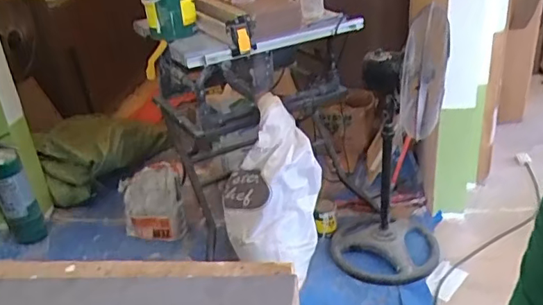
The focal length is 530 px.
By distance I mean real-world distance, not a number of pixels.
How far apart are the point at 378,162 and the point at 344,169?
0.763 feet

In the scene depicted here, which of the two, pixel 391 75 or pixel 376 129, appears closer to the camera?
pixel 391 75

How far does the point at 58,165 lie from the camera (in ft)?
8.68

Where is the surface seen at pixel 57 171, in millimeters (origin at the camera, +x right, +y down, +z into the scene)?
(-1065, 95, 2647)

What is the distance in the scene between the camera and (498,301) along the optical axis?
72.70 inches

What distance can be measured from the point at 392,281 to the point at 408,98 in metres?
0.72

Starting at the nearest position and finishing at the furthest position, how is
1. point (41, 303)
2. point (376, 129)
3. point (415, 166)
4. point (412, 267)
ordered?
1. point (41, 303)
2. point (412, 267)
3. point (415, 166)
4. point (376, 129)

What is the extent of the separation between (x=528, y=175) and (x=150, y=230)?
1.88 meters

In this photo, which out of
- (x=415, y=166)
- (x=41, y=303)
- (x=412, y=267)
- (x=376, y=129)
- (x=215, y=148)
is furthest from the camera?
(x=376, y=129)

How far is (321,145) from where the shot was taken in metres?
2.58

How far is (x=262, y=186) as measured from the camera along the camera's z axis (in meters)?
1.92

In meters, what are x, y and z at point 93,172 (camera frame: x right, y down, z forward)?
(-0.899, 0.103, 2.678)

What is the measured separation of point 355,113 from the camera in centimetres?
276.1

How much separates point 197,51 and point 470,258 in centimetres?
128.5

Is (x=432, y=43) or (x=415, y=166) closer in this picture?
(x=432, y=43)

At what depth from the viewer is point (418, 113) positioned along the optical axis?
162.6 centimetres

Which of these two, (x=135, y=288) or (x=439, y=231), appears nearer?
(x=135, y=288)

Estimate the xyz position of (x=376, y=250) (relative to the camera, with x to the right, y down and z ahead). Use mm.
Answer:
(410, 382, 2066)

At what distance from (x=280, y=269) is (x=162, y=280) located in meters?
0.19

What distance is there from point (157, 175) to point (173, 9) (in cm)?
71.5

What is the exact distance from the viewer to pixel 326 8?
2126 millimetres

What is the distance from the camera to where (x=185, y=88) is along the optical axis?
211.9cm

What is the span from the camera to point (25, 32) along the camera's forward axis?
8.081ft
